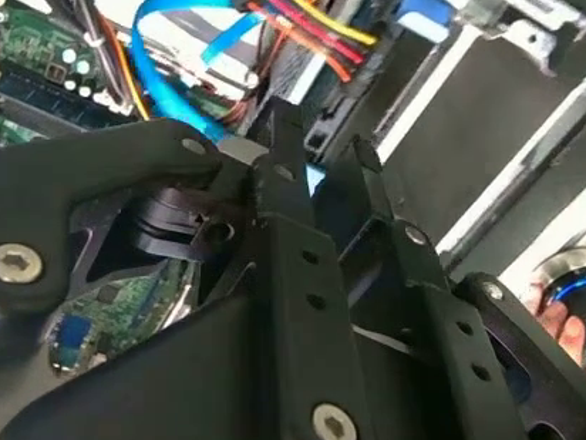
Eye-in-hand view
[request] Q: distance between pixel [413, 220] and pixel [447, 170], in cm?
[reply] About 3.2 centimeters, straight-line.
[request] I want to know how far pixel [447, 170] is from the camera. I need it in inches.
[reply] Around 11.4 inches.
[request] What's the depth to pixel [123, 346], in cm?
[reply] Pixel [123, 346] sits about 48.5 centimeters away.
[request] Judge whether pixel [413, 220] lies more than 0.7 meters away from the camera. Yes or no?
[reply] no
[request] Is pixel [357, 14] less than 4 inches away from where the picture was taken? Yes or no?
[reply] no
